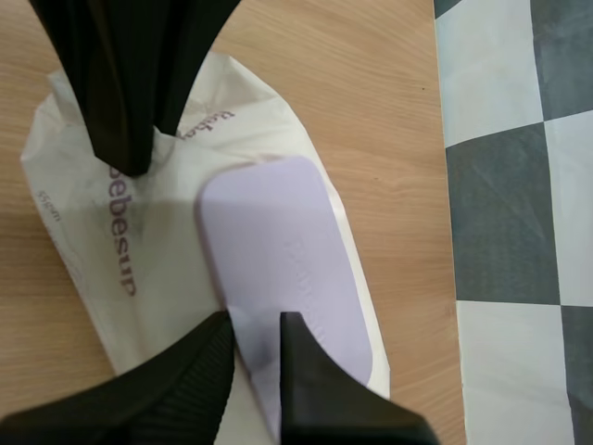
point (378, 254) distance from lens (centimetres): 28.5
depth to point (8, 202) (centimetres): 15.2
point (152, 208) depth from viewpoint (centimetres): 11.3
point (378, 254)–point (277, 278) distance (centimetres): 17.2
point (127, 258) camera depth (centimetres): 11.5
